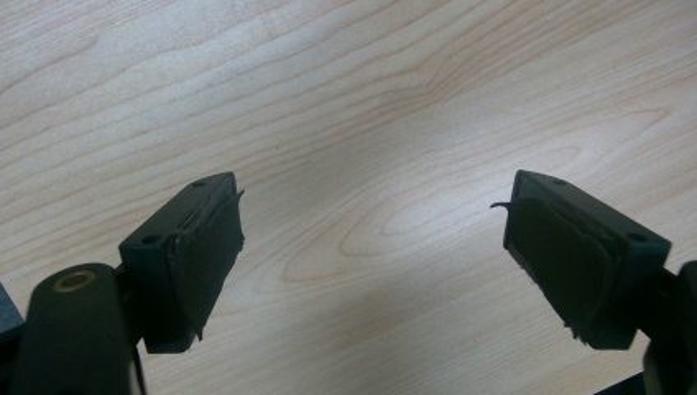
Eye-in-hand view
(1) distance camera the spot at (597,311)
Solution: 71 mm
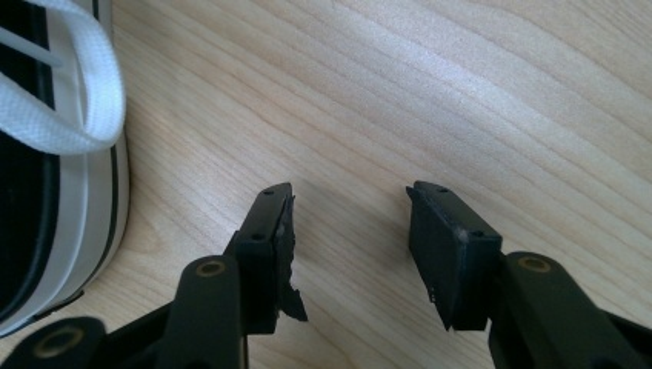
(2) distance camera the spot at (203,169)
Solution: 111 mm
